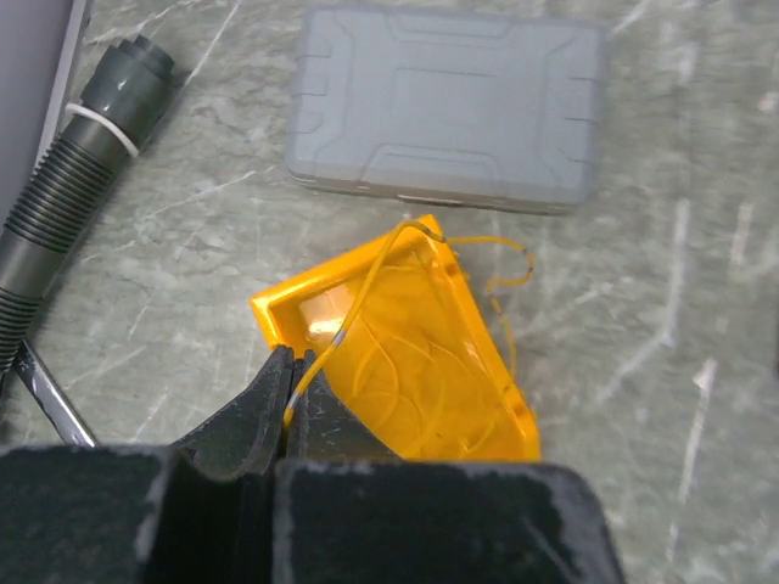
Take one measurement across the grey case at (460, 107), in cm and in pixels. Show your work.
Real size ≈ 19.3 cm
Endpoints: (291, 92), (596, 120)
Size in the image = √((596 − 291)² + (120 − 92)²) = 306 px
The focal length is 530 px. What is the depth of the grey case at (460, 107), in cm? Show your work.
Depth = focal length × real size / size in the image = 530 × 19.3 / 306 = 33.4 cm
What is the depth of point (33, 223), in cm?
36.3
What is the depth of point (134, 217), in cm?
40.3
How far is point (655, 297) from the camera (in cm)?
36.2
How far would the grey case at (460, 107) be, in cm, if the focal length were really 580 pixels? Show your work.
Depth = focal length × real size / size in the image = 580 × 19.3 / 306 = 36.6 cm
